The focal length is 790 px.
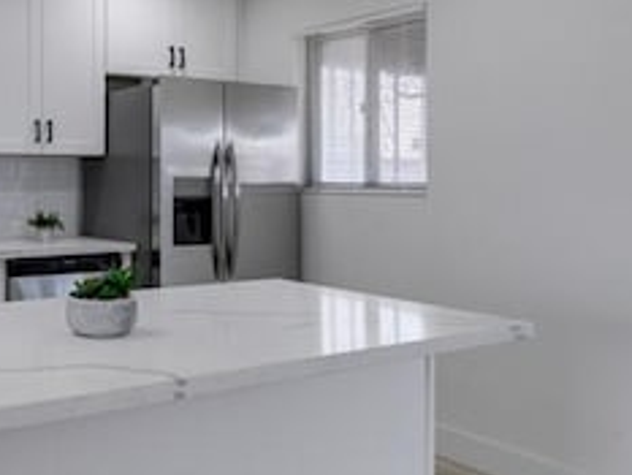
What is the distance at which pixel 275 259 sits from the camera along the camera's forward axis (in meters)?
4.36

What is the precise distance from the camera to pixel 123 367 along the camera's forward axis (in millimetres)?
1380

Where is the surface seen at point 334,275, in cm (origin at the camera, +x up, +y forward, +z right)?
(-19, 436, 6)

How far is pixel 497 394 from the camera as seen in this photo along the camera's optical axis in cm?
374

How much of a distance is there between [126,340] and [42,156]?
9.11ft

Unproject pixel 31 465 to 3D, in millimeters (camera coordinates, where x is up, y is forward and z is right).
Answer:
(-423, 1436, -530)

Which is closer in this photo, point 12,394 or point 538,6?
point 12,394

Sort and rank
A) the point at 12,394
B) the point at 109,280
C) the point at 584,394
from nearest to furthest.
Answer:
the point at 12,394, the point at 109,280, the point at 584,394

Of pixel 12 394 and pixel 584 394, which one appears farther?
pixel 584 394

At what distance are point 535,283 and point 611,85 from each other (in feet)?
2.73

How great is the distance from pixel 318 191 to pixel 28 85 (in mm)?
1661

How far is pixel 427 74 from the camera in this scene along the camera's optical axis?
3.89 m

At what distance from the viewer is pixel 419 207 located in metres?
3.97

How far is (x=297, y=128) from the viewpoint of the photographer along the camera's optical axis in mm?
4467

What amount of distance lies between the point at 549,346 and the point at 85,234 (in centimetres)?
237

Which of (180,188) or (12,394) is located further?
(180,188)

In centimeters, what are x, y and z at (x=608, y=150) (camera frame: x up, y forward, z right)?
(34, 330, 105)

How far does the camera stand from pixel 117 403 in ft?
4.10

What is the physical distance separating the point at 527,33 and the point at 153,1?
1989mm

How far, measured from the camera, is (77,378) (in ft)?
4.23

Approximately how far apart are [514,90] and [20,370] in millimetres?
2744

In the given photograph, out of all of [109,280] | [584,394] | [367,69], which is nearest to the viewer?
[109,280]

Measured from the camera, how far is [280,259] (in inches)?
173
